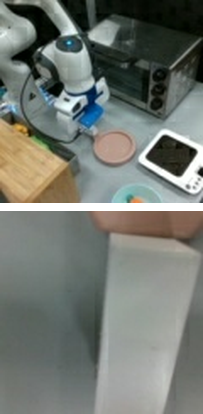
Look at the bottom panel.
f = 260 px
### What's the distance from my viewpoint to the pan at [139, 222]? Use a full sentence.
In camera coordinates, the pan at [139, 222] has a depth of 2.9in.

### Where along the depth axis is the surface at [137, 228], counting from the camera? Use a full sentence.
The estimated depth of the surface at [137, 228] from the camera is 3.0in.

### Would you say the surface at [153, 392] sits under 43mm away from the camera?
No

